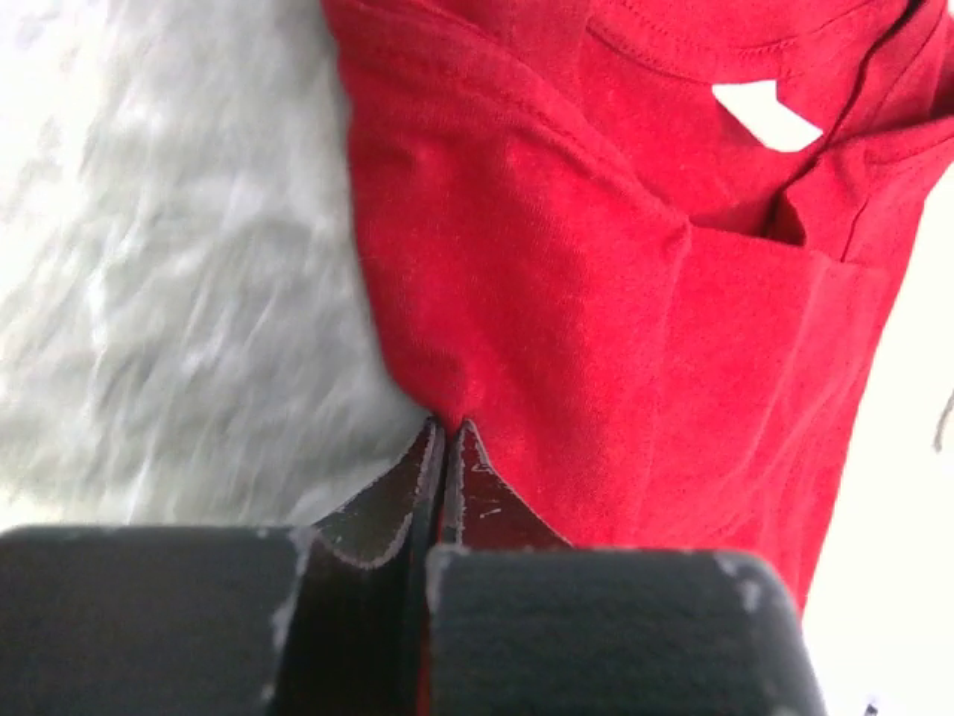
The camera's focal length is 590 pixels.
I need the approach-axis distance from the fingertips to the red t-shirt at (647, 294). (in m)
0.037
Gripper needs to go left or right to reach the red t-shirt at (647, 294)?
right
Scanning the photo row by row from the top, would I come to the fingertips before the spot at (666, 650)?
yes
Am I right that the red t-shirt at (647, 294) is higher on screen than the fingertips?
yes
